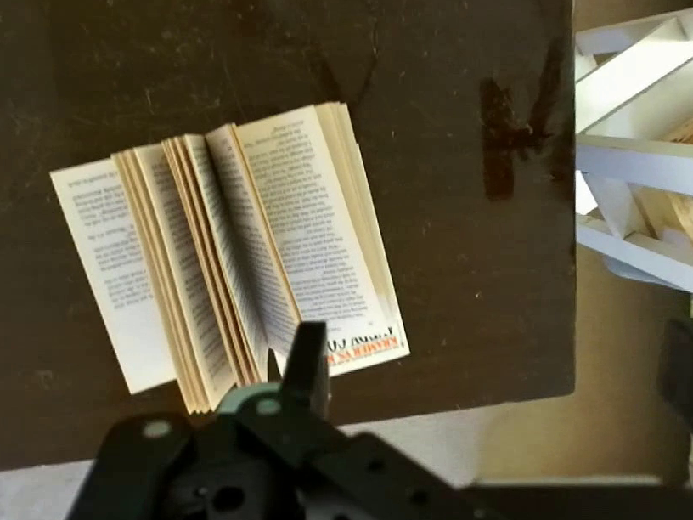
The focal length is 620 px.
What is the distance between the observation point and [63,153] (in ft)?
1.569

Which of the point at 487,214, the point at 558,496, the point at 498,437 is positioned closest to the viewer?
the point at 558,496

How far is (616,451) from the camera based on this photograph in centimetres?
143.9

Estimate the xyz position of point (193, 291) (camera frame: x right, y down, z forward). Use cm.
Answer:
(-9.5, 1.9, 39.3)

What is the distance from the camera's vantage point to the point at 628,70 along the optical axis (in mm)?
923

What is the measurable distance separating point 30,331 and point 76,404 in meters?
0.068

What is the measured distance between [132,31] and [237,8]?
0.254 feet

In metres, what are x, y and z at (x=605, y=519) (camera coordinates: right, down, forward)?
(0.037, 0.037, 0.086)

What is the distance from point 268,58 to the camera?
1.556 feet

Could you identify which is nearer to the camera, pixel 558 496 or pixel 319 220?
pixel 558 496

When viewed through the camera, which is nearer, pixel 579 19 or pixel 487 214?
pixel 487 214

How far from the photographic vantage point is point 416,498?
0.084 meters

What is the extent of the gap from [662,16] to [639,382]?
0.828m

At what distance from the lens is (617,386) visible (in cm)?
139.8

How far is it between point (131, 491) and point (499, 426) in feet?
4.612

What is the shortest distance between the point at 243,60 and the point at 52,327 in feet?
0.840

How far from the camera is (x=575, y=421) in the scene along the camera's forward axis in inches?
55.61

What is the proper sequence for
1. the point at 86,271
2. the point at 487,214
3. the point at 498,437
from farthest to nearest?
the point at 498,437, the point at 487,214, the point at 86,271

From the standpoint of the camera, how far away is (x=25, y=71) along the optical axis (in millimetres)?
465

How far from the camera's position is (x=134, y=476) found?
97 mm

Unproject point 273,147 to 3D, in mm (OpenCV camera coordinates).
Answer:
(-48, -76, 423)

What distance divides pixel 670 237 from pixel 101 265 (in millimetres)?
596
